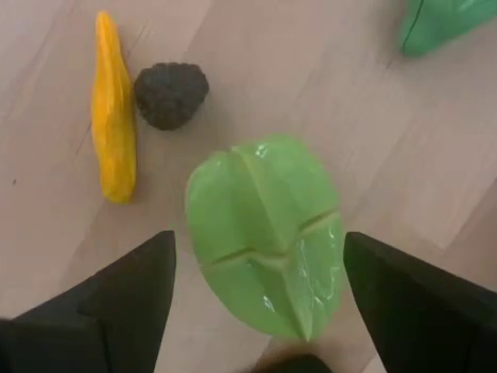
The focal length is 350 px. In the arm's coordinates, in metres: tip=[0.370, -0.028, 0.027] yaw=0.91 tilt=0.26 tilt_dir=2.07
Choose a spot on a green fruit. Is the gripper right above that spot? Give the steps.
Green fruit: at (262, 214)
Where the gripper would land: (253, 249)
Gap right in the picture ~ 0.001 m
Gap up in the picture ~ 0.011 m
Picture right, in the arm's axes = (cos(yaw), sin(yaw)) = (cos(0.91), sin(0.91)) = (0.614, 0.790)
Picture up, in the arm's axes = (-sin(yaw), cos(yaw)) = (-0.790, 0.614)
Move = gap right * picture right + gap up * picture up = 0.001 * (0.614, 0.790) + 0.011 * (-0.790, 0.614) = (-0.008, 0.008) m
Target = tip + move = (0.370, -0.028) + (-0.008, 0.008) = (0.362, -0.020) m
Length of the move = sqrt((-0.008)**2 + 0.008**2) = 0.011 m
Lined up (within 0.02 m)? 0.011 < 0.02, so yes
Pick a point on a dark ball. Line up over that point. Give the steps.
Dark ball: at (172, 86)
Where the gripper would land: (253, 249)
Gap right in the picture ~ -0.025 m
Gap up in the picture ~ 0.052 m
Picture right, in the arm's axes = (cos(yaw), sin(yaw)) = (cos(0.91), sin(0.91)) = (0.614, 0.790)
Picture up, in the arm's axes = (-sin(yaw), cos(yaw)) = (-0.790, 0.614)
Move = gap right * picture right + gap up * picture up = -0.025 * (0.614, 0.790) + 0.052 * (-0.790, 0.614) = (-0.056, 0.012) m
Target = tip + move = (0.370, -0.028) + (-0.056, 0.012) = (0.314, -0.016) m
Length of the move = sqrt((-0.056)**2 + 0.012**2) = 0.057 m
Lined up before moving (within 0.02 m)? 0.057 >= 0.02, so no
